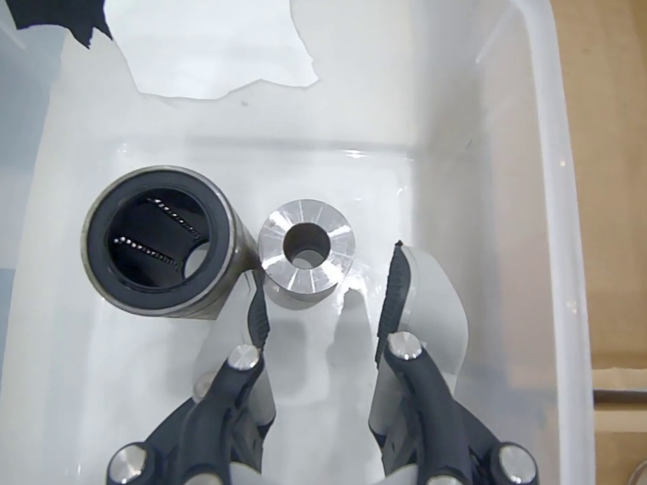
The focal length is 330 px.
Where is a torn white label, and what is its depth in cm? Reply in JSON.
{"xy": [187, 40], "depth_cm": 12.1}
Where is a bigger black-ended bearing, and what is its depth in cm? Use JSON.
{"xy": [165, 244], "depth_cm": 14.3}
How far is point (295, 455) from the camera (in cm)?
16.5
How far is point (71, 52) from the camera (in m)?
0.124
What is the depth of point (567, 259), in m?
0.086
